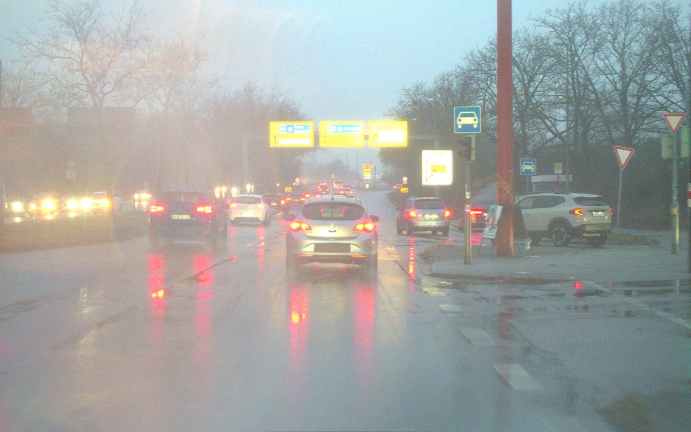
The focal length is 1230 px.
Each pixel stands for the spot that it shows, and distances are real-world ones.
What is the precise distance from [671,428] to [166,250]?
25.4 meters

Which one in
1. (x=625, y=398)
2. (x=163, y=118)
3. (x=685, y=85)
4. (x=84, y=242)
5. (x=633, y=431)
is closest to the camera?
(x=633, y=431)

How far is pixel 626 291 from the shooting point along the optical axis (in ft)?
130

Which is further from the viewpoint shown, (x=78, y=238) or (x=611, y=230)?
(x=611, y=230)

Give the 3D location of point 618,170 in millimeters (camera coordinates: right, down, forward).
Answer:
(8868, -1315, 39760)

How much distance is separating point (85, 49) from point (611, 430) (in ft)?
175

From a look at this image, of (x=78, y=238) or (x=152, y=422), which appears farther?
(x=78, y=238)

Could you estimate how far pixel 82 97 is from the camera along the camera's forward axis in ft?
208

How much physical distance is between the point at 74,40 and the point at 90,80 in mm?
2009

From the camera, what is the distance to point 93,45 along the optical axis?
59.1m

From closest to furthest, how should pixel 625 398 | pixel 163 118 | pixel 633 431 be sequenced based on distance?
pixel 633 431
pixel 625 398
pixel 163 118

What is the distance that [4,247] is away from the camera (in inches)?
1136

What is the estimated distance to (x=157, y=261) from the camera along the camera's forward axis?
32152mm

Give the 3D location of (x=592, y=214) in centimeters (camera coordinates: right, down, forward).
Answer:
(728, 7, 3602)

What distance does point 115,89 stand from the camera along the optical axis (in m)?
59.4

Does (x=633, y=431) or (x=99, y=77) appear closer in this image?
(x=633, y=431)

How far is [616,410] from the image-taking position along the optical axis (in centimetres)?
876

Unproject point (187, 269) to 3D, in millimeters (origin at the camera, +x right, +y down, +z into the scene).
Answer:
(-4097, 1525, 32463)

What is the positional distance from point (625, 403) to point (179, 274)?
24.4 meters

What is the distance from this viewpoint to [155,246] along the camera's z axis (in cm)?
3192

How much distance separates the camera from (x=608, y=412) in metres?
8.70

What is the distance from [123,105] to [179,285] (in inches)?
1189

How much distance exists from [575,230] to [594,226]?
55 centimetres
